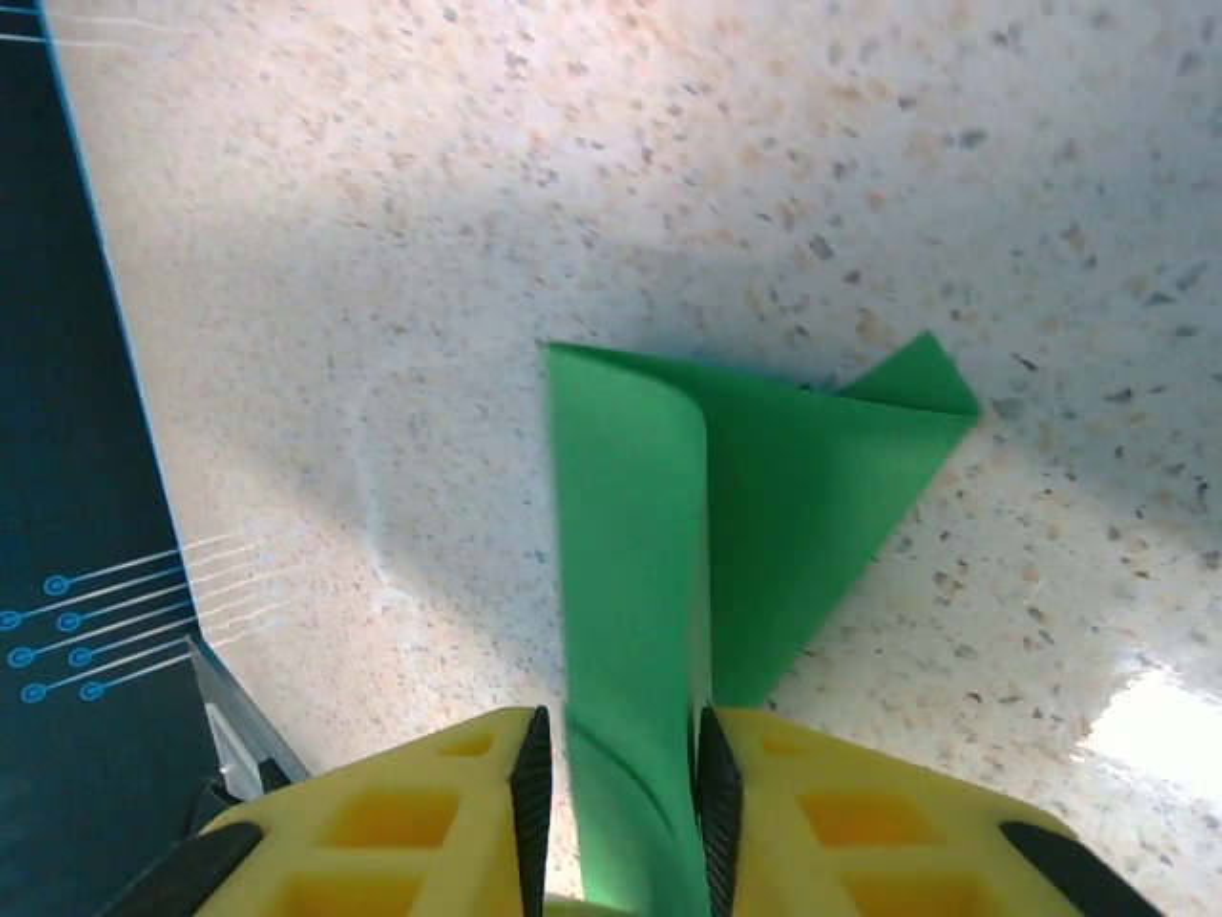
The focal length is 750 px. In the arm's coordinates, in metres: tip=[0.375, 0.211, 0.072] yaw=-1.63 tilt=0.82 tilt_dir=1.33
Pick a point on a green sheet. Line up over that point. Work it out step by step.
Green sheet: pixel (802, 497)
Going straight down, the gripper lands at: (882, 574)
Gap right in the picture ≈ -0.015 m
Gap up in the picture ≈ 0.012 m
Picture right, in the arm's axes = (cos(yaw), sin(yaw)) = (cos(-1.63), sin(-1.63)) = (-0.059, -0.998)
Picture up, in the arm's axes = (-sin(yaw), cos(yaw)) = (0.998, -0.059)
Move = gap right × picture right + gap up × picture up = -0.015 × (-0.059, -0.998) + 0.012 × (0.998, -0.059) = (0.013, 0.014) m
Goal = tip + move = (0.375, 0.211) + (0.013, 0.014) = (0.388, 0.225) m
Distance to move = √(0.013² + 0.014²) = 0.019 m
Lined up before moving (within 0.02 m)? 0.019 < 0.02, so yes
